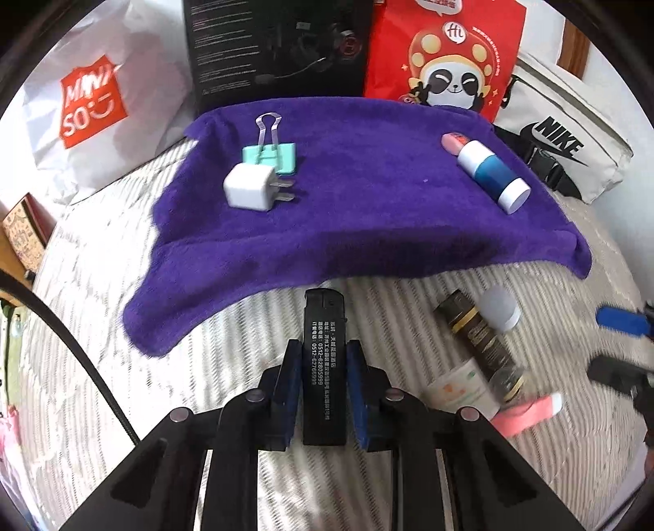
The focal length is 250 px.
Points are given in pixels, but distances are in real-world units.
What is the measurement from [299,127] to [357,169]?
91mm

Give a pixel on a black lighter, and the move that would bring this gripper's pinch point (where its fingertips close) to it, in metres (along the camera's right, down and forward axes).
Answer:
(324, 327), offset (0.001, -0.013, -0.010)

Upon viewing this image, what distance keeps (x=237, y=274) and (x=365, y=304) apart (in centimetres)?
7.2

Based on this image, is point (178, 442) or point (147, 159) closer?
point (178, 442)

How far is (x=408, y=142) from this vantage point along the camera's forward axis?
0.753 feet

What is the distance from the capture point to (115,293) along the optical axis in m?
0.138

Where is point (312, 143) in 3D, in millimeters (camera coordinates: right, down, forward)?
(-10, -136, 217)

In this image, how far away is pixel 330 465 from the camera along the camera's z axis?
0.097m

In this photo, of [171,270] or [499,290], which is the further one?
[499,290]

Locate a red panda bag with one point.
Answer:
[442, 53]

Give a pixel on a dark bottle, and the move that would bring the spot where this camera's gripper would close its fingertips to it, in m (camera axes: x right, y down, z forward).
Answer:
[476,339], offset (0.087, -0.003, -0.010)

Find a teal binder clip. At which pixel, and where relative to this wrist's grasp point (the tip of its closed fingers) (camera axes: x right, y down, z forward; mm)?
(270, 153), offset (-42, -139, 49)

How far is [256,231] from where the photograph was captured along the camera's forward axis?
15.5 centimetres

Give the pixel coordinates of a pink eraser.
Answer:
[527, 413]

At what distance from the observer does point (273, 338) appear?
0.130 meters

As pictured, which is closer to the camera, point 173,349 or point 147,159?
point 173,349

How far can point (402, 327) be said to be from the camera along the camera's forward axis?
0.441 ft

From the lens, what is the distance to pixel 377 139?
22.6 centimetres

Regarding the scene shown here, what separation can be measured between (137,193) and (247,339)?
204 mm

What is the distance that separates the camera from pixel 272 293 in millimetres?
143

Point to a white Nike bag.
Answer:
(564,143)

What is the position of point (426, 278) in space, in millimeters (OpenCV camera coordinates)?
(66, -3, 150)

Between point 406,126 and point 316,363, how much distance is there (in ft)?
0.894
